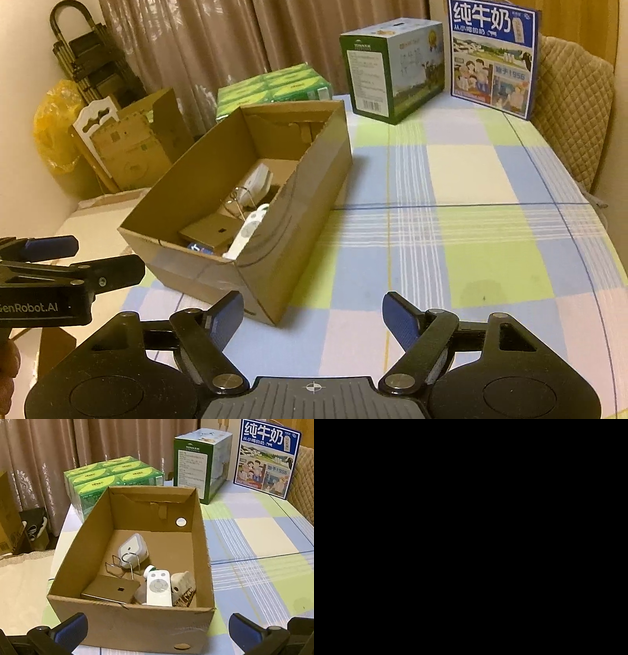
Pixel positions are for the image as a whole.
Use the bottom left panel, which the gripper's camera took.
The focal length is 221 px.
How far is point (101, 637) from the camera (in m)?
0.308
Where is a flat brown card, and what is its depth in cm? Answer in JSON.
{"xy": [111, 592], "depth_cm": 39.1}
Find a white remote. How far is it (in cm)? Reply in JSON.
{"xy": [159, 590], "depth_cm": 36.9}
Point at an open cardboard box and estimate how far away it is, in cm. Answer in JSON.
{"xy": [135, 628], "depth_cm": 27.9}
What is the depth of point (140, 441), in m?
1.389
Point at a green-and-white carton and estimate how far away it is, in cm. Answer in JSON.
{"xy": [200, 462], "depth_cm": 59.8}
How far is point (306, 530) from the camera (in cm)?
59.2
